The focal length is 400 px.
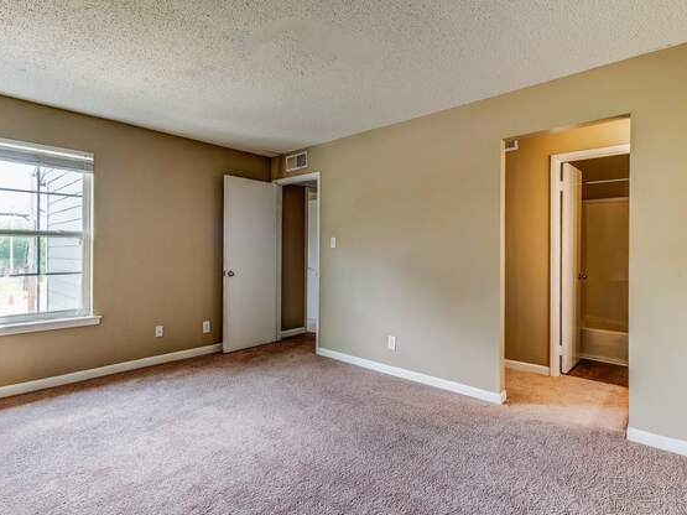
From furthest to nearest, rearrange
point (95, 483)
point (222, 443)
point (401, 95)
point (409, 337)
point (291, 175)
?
1. point (291, 175)
2. point (409, 337)
3. point (401, 95)
4. point (222, 443)
5. point (95, 483)

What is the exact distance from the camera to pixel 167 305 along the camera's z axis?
400 cm

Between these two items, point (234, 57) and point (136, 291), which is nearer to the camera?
point (234, 57)

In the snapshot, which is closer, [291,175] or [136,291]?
[136,291]

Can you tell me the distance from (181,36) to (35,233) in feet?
7.10

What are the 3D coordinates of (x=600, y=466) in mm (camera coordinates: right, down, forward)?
(1385, 1128, 2231)

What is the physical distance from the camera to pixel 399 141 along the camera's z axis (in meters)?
3.72

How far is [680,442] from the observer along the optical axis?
7.85ft

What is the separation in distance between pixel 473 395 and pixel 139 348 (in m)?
3.11

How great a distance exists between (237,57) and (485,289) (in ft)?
8.02

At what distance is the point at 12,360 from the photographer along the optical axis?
2.99m

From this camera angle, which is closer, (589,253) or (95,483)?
(95,483)

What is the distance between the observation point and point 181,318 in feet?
13.5

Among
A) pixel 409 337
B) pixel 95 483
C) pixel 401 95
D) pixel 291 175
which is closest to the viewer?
pixel 95 483

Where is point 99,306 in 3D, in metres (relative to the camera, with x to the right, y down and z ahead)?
(-2.23, 0.45, 3.48)

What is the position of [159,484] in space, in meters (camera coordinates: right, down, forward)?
(-0.92, 1.13, 1.90)

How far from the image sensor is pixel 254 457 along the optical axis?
7.19 ft

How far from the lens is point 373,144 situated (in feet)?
12.8

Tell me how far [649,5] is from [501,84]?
0.96m

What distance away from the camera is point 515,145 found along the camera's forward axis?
373cm

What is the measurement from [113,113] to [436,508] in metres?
3.74

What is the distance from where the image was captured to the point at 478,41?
7.54ft

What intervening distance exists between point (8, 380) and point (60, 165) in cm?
180
